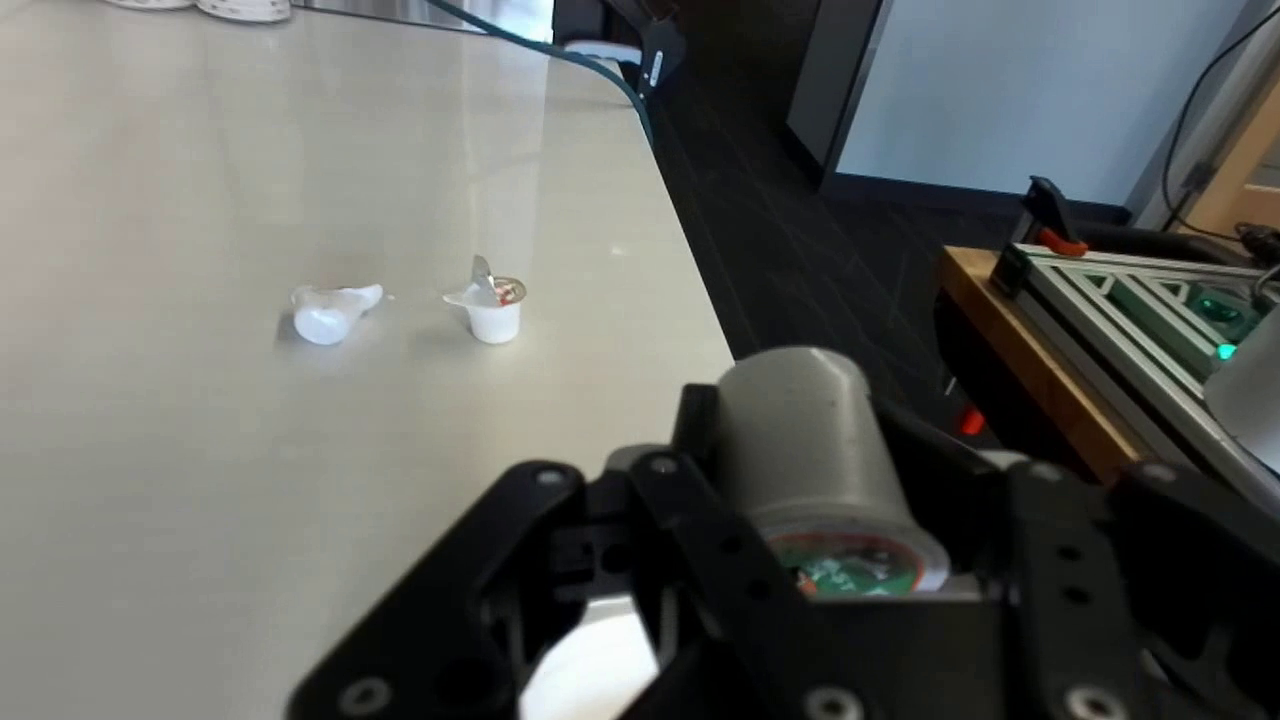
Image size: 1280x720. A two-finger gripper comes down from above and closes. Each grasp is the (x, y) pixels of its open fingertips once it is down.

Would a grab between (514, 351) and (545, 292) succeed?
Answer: No

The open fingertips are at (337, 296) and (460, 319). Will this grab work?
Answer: No

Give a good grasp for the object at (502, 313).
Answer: [[433, 296], [548, 325]]

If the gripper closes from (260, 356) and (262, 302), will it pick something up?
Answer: No

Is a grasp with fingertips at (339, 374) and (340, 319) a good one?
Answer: No

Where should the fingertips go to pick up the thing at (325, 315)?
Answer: [[260, 329], [394, 330]]

